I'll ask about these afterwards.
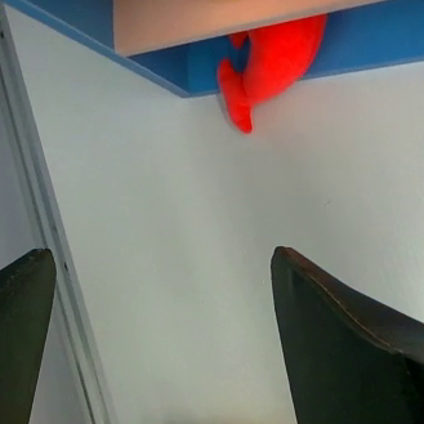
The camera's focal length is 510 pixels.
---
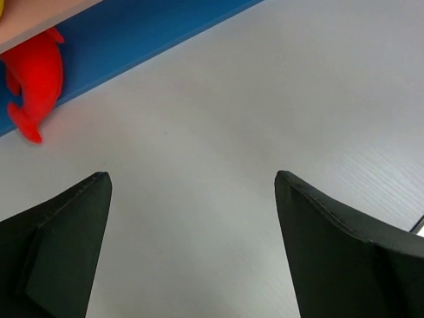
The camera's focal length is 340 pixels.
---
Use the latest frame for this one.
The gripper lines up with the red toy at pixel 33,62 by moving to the left.
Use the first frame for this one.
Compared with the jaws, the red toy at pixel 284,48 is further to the right in the image.
